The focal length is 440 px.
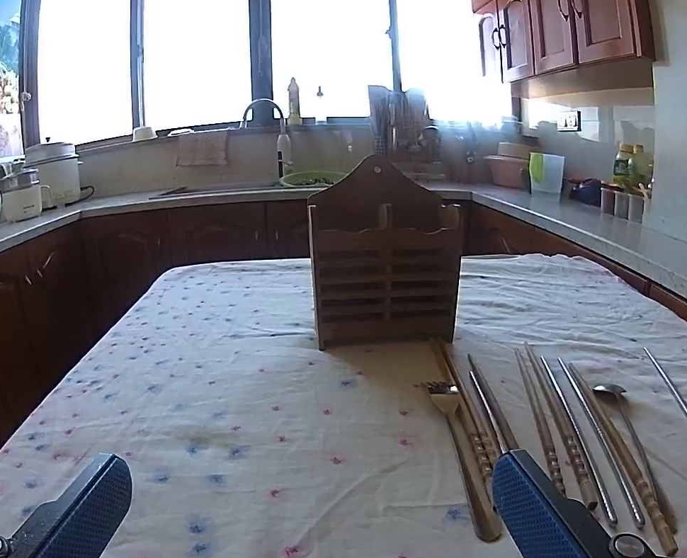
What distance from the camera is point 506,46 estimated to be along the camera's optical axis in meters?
1.58

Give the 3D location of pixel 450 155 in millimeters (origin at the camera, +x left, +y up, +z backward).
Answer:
(-467, 544, -1822)

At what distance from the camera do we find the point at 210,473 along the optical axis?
0.24 meters

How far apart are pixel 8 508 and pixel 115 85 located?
233.5 centimetres

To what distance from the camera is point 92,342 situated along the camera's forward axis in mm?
1486

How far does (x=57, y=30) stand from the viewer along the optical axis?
1782 mm

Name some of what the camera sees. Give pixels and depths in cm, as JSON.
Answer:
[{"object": "metal spoon", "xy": [610, 391], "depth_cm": 33.0}, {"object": "floral tablecloth", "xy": [258, 502], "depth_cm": 22.3}, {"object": "fork", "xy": [454, 423], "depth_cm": 30.1}, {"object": "slatted wooden utensil holder", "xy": [385, 260], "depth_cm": 40.9}]

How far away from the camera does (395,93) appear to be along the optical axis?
1.72m

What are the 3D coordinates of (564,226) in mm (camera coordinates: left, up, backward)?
(-490, 127, -881)

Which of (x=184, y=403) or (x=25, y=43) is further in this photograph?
(x=25, y=43)

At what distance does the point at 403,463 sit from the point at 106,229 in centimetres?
150.5

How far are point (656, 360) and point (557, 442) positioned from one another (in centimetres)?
22.0

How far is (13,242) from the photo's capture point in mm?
995

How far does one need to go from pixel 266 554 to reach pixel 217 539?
2.8cm

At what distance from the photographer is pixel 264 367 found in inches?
15.00

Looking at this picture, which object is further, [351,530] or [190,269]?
[190,269]

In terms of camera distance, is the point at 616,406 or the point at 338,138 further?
the point at 338,138

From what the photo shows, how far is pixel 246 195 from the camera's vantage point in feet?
4.72
